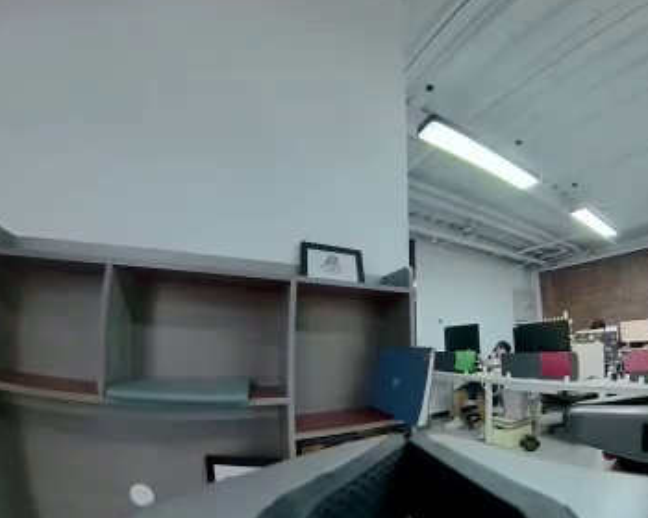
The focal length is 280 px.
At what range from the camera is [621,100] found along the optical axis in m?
1.233

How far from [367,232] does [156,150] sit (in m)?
0.549

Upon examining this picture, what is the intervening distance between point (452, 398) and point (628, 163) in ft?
11.274

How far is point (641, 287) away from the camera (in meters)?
2.564

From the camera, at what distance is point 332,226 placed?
708mm

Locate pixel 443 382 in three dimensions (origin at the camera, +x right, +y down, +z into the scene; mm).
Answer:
(1567, 1680, 3311)

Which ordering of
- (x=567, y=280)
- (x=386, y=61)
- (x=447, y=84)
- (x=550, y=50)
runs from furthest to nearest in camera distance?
1. (x=567, y=280)
2. (x=447, y=84)
3. (x=550, y=50)
4. (x=386, y=61)

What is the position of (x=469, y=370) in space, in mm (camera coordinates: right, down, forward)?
(1561, 1237, 2626)

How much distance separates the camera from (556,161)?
210.1cm

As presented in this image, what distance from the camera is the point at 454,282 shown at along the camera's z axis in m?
3.867

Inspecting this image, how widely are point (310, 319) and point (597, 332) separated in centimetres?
239.9

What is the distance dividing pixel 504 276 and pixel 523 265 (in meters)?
0.576

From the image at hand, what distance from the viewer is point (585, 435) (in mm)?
107

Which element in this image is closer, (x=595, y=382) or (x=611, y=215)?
(x=595, y=382)

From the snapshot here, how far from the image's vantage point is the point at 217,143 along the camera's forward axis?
676mm

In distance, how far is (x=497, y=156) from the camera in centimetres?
170.2

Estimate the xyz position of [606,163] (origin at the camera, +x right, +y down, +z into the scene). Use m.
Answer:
(2.726, -1.092, 1.866)

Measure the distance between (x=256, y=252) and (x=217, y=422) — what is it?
365 mm

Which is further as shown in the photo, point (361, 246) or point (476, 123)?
point (476, 123)

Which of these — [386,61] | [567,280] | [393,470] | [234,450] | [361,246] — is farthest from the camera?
[567,280]

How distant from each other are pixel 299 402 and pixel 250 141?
62.8 cm

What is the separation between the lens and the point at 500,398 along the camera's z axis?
2433 mm

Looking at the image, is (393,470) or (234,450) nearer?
(393,470)
